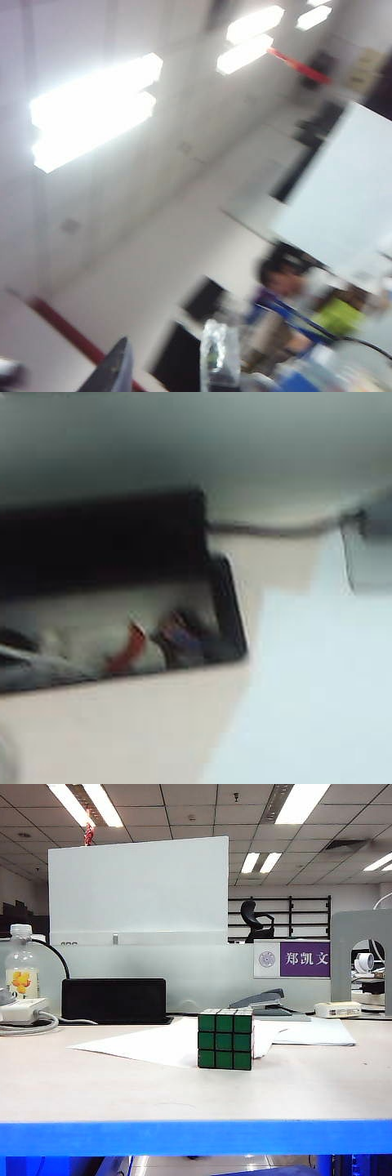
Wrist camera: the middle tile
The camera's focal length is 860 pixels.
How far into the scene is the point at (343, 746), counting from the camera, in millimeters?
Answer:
Close to 644 mm.
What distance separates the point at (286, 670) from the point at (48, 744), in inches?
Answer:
About 7.5 in, straight-line.
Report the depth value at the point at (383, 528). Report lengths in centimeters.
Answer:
It's about 74.8 cm away.
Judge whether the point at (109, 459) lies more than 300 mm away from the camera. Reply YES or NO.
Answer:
YES
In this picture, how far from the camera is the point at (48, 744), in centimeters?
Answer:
About 65.4 cm from the camera.
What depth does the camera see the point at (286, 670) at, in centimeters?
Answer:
It's roughly 68.5 cm from the lens.
